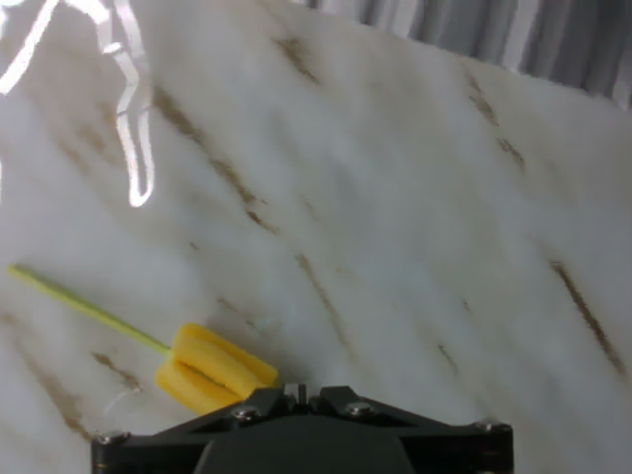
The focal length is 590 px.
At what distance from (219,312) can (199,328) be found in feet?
0.10

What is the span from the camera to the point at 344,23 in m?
0.40

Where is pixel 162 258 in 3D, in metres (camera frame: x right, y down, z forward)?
(-0.102, 0.014, 0.396)

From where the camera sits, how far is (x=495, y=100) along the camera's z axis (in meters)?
0.40

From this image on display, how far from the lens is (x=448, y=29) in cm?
40.0

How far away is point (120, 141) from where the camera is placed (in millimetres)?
395

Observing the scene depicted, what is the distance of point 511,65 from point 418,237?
132 mm

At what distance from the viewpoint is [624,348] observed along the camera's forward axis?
0.41 meters

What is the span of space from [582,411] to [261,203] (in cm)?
25.8

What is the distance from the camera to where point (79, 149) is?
1.293 ft

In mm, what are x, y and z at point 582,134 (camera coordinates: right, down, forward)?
(180, -69, 402)

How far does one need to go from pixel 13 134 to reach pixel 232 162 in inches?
5.69

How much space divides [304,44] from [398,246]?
14.9 cm

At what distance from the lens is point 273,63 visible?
15.59 inches

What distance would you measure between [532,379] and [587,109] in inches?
7.30

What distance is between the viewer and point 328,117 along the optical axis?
0.40 m

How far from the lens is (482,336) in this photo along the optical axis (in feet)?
1.32

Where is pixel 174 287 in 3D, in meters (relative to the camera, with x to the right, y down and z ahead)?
(-0.095, 0.034, 0.397)
